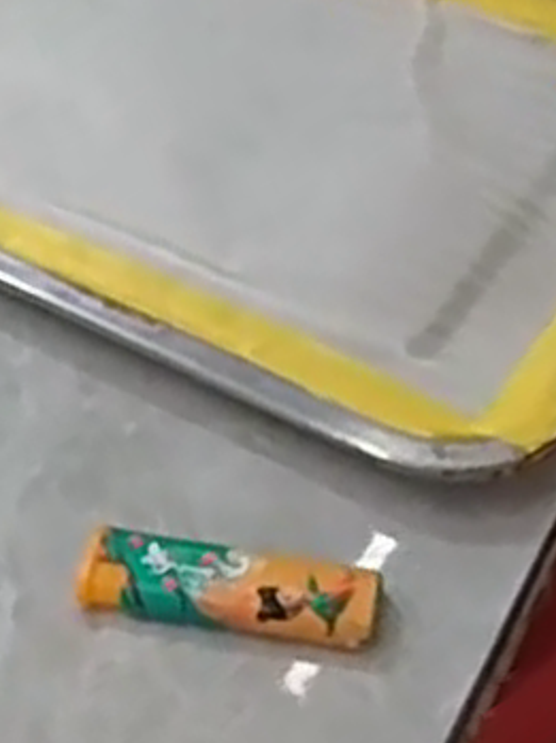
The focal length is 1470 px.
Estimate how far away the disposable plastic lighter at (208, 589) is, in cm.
38.9
